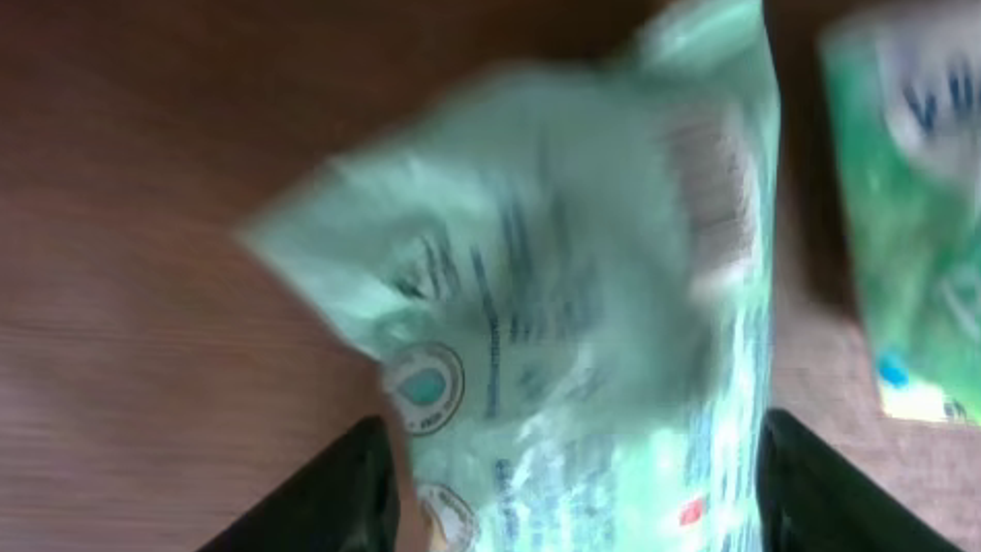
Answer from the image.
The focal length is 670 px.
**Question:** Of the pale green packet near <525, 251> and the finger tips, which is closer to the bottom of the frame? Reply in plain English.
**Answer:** The finger tips are nearer the bottom of the frame than the pale green packet near <525, 251>.

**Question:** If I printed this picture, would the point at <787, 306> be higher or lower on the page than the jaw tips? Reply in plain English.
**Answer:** The point at <787, 306> is higher in the picture.

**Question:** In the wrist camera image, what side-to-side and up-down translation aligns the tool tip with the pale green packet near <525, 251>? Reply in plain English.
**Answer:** 0.007 m to the left and 0.026 m up in the gripper's own frame.

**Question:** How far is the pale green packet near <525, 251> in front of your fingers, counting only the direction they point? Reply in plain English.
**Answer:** 0.012 m ahead.

